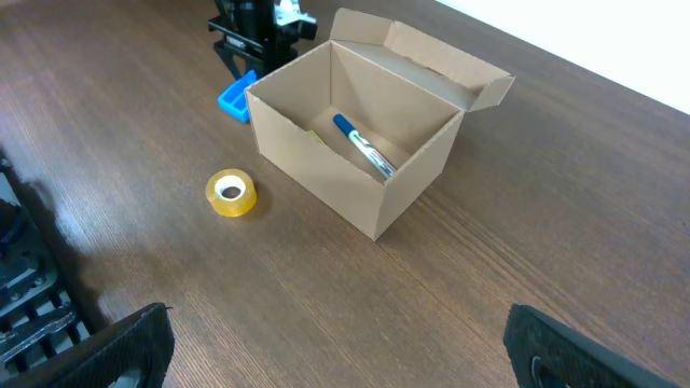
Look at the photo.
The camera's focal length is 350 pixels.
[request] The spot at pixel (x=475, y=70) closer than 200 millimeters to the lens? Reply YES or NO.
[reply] NO
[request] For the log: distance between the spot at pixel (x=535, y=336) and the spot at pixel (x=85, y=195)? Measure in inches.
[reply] 19.0 inches
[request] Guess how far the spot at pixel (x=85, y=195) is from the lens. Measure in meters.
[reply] 0.413 meters
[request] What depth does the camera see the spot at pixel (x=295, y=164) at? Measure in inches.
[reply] 15.7 inches
